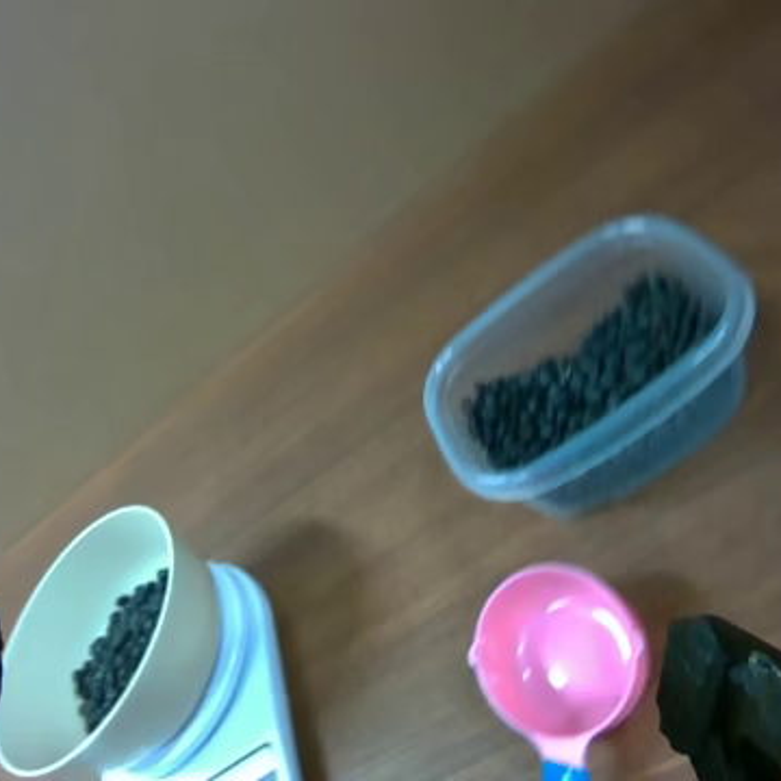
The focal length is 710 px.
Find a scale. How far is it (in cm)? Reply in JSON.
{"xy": [231, 747], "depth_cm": 41.0}
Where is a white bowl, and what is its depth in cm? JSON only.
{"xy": [116, 556], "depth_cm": 50.5}
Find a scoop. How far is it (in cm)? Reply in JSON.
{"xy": [558, 651], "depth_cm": 32.2}
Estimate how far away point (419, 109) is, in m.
0.621
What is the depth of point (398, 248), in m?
0.646
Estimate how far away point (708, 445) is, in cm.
35.4
